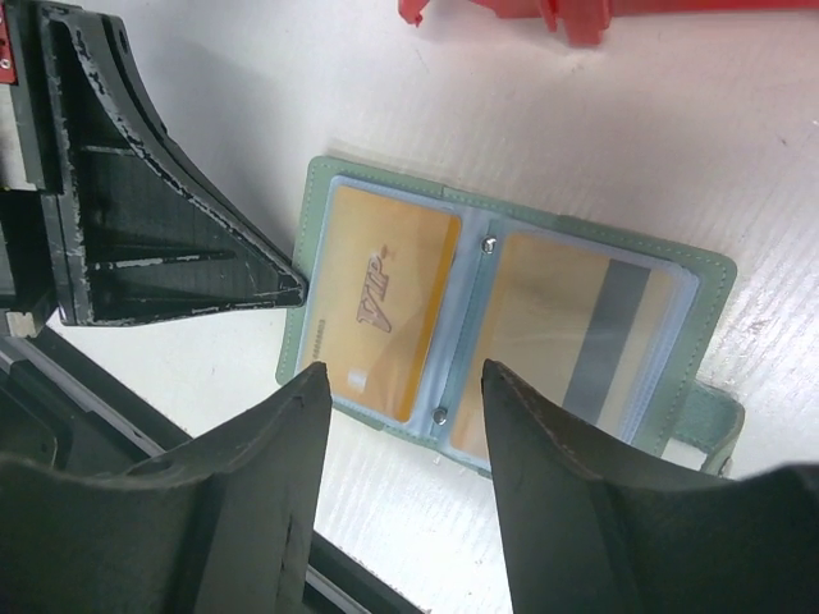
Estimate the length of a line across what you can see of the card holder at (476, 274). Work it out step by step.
Real size ≈ 16.5 cm
Edges: (309, 290), (725, 395)
Size in pixels = √((725 - 309)² + (395 - 290)²) = 429 px
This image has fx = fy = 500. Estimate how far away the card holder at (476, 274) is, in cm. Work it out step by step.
Distance from the camera = focal length · real size / size in pixels = 500 · 16.5 / 429 = 19.2 cm
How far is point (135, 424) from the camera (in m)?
0.281
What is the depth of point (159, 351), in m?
0.265
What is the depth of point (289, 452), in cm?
9.8
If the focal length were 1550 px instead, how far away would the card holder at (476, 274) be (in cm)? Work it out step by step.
Distance from the camera = focal length · real size / size in pixels = 1550 · 16.5 / 429 = 59.6 cm
